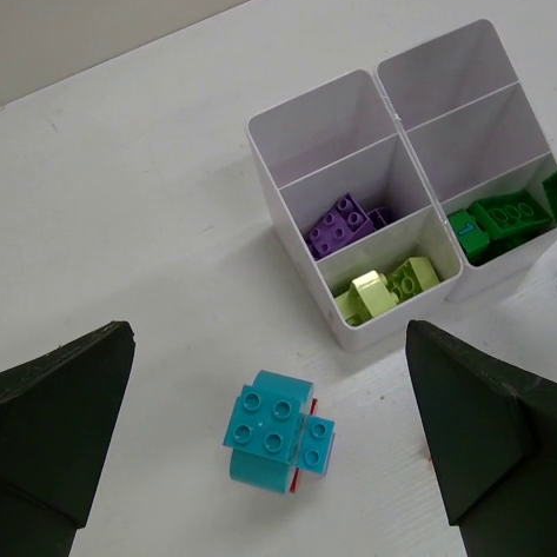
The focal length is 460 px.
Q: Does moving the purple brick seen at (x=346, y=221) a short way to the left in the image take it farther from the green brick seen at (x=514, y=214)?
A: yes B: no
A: A: yes
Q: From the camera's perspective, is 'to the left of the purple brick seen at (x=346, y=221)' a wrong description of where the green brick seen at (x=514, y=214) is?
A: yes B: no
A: A: yes
